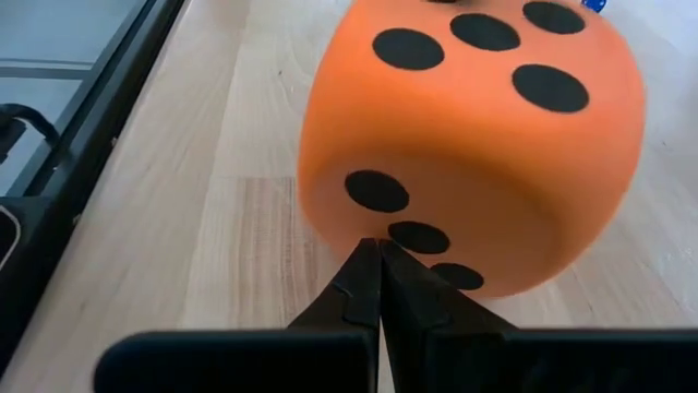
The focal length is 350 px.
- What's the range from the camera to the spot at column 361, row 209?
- 103 millimeters
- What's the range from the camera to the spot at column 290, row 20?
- 255 millimeters
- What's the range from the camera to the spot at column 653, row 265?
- 148 millimeters
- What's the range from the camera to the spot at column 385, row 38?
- 88 millimeters
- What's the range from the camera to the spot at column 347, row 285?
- 74 millimeters
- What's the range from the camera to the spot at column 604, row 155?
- 82 millimeters
